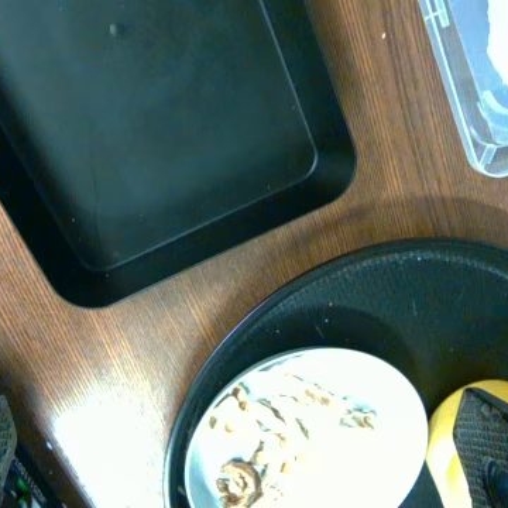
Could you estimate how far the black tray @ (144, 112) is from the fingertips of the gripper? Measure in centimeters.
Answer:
22.3 centimeters.
